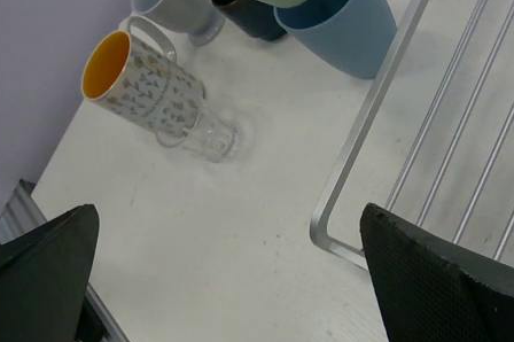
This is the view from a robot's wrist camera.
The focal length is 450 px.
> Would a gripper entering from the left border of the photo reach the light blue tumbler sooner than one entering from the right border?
No
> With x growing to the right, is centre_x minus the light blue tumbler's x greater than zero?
No
